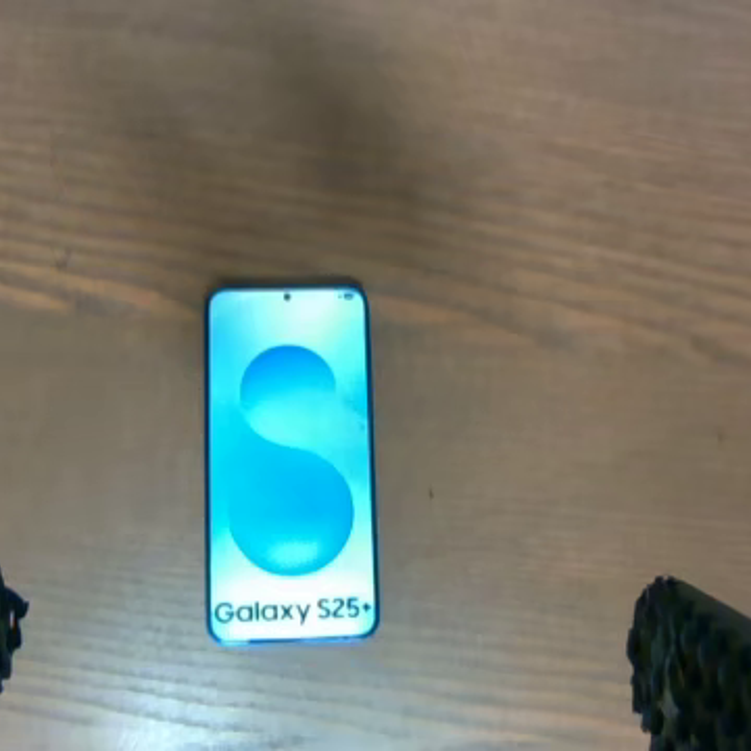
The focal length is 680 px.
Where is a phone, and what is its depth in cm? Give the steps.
Pixel: (291, 507)
Edge pixels: (282, 286), (294, 639)
Apparent span = sqrt((294 - 282)^2 + (639 - 286)^2) = 353 px
True span: about 15.6 cm
Depth = focal length * true span / apparent span = 680 * 15.6 / 353 = 30.1 cm
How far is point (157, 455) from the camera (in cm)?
30.7
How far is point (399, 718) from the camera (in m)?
0.300
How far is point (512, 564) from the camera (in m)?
0.314
